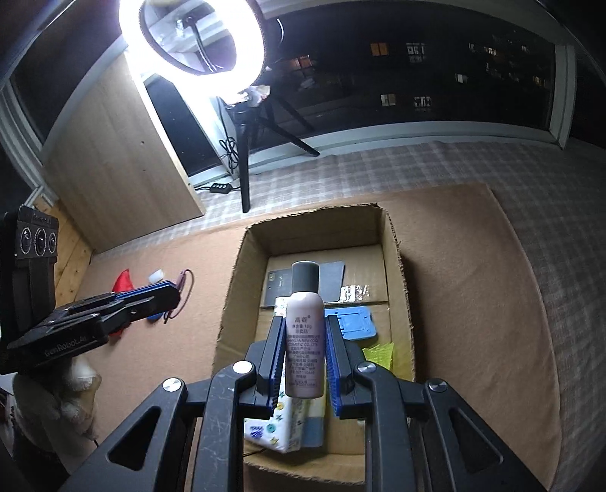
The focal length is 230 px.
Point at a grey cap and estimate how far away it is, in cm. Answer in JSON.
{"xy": [305, 277], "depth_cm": 12.0}
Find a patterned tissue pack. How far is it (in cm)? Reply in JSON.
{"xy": [284, 420], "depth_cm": 14.8}
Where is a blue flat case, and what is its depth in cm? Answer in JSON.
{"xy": [352, 322], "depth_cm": 22.5}
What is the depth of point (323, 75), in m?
0.35
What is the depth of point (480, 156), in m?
0.33
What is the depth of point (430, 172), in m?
0.34
